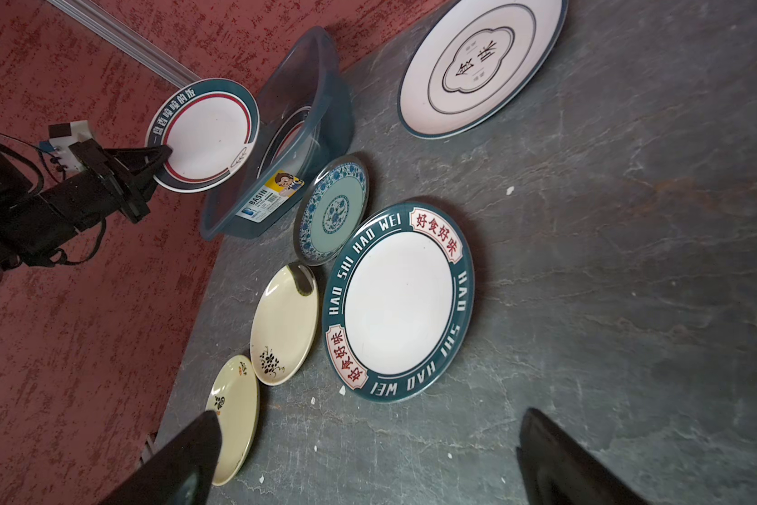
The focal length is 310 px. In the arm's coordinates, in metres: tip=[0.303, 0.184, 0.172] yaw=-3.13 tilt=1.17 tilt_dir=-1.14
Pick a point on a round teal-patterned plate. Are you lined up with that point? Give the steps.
Round teal-patterned plate: at (335, 200)
Where the gripper would land, going straight down: (535, 436)
Offset right in the image ≈ -0.187 m
Offset up in the image ≈ 0.280 m
Image right, in the arm's axes = (cos(yaw), sin(yaw)) = (cos(-3.13), sin(-3.13)) = (-1.000, -0.012)
Image up, in the arm's axes = (-sin(yaw), cos(yaw)) = (0.012, -1.000)
Move = offset right × image right + offset up × image up = -0.187 × (-1.000, -0.012) + 0.280 × (0.012, -1.000) = (0.190, -0.278) m
New position = tip + move = (0.303, 0.184) + (0.190, -0.278) = (0.493, -0.094) m
Length of the move = √(0.190² + (-0.278)²) = 0.337 m
Lined up (within 0.02 m)? 0.337 ≥ 0.02, so no
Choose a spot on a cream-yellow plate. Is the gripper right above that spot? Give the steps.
Cream-yellow plate: at (232, 400)
Where the gripper would land, going straight down: (535, 436)
Offset right in the image ≈ -0.410 m
Offset up in the image ≈ 0.054 m
Image right, in the arm's axes = (cos(yaw), sin(yaw)) = (cos(-3.13), sin(-3.13)) = (-1.000, -0.012)
Image up, in the arm's axes = (-sin(yaw), cos(yaw)) = (0.012, -1.000)
Move = offset right × image right + offset up × image up = -0.410 × (-1.000, -0.012) + 0.054 × (0.012, -1.000) = (0.411, -0.049) m
New position = tip + move = (0.303, 0.184) + (0.411, -0.049) = (0.714, 0.135) m
Length of the move = √(0.411² + (-0.049)²) = 0.414 m
Lined up (within 0.02 m)? 0.414 ≥ 0.02, so no
